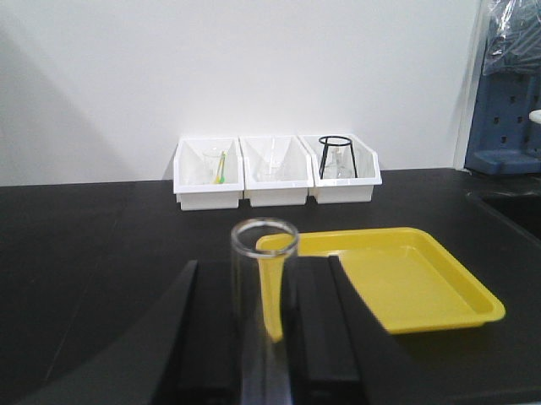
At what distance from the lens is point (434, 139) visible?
1.175 meters

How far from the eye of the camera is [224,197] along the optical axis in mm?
929

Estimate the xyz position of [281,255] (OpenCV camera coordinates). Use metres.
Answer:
(0.005, 0.017, 0.101)

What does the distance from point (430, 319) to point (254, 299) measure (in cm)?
54.1

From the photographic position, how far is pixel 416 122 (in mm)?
1151

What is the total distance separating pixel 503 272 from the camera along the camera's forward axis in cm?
71.0

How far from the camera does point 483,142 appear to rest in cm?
116.4

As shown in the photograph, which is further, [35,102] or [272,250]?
[35,102]

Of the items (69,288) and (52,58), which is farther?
(52,58)

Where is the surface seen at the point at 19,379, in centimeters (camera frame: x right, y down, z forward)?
(-28.6, 23.0, 49.7)

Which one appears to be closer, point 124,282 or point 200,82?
point 124,282

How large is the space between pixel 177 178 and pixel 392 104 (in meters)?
0.611

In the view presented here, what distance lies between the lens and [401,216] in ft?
2.986

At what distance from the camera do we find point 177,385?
0.253 ft

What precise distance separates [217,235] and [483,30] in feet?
2.756

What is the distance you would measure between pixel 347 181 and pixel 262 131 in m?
0.290

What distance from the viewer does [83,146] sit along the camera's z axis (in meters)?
1.064

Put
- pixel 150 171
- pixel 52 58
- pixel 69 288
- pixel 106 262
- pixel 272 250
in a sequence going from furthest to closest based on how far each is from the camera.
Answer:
pixel 150 171 > pixel 52 58 > pixel 106 262 > pixel 69 288 > pixel 272 250

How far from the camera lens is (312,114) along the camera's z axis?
43.56 inches

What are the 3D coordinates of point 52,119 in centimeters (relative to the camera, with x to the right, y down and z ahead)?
(-51.2, -16.2, 103.1)

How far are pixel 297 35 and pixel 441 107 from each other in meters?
0.444

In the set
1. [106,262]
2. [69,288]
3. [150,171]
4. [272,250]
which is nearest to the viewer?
[272,250]

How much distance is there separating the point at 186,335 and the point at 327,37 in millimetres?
1047
